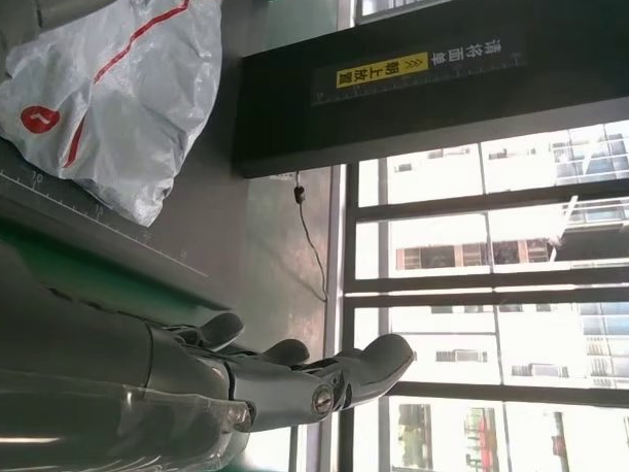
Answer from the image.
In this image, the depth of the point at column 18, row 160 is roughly 0.244 metres.
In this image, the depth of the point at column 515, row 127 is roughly 0.418 metres.
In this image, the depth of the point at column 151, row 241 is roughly 0.349 metres.
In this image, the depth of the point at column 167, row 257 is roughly 0.367 metres.
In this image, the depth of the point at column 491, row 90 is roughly 0.420 metres.
